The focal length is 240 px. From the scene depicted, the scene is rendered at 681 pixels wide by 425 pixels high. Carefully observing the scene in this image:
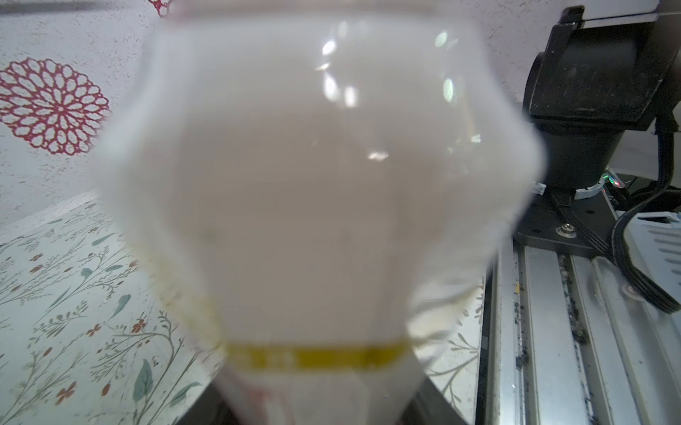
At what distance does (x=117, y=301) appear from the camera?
10.01 inches

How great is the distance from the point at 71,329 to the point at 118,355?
8.0 cm

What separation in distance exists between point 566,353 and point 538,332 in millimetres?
15

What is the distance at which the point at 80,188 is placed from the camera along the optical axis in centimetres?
51.7

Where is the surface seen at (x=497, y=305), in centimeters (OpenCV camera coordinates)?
(13.1, 6.8, 17.9)

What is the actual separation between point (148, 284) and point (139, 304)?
2.5cm

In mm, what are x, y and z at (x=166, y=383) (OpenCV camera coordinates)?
(-119, 123, 180)

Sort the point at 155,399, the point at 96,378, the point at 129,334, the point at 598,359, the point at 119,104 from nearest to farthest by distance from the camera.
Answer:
1. the point at 598,359
2. the point at 155,399
3. the point at 96,378
4. the point at 129,334
5. the point at 119,104

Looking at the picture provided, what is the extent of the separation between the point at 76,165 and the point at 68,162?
0.012 m

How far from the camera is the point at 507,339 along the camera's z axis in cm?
16.1

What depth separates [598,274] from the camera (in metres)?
0.182

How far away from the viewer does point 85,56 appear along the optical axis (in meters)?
0.491

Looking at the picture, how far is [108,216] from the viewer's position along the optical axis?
1.369ft

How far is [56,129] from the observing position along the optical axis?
47.6 cm

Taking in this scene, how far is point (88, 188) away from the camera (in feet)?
1.728

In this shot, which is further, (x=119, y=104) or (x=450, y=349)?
(x=119, y=104)

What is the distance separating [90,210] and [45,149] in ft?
0.524

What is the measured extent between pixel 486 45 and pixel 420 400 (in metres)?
0.562

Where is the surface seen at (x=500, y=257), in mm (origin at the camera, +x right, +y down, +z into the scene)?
(155, 39, 209)

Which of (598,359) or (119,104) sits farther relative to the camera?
(119,104)

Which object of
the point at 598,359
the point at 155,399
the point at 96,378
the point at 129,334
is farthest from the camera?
the point at 129,334

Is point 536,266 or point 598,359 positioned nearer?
point 598,359

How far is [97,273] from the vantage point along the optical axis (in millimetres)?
298
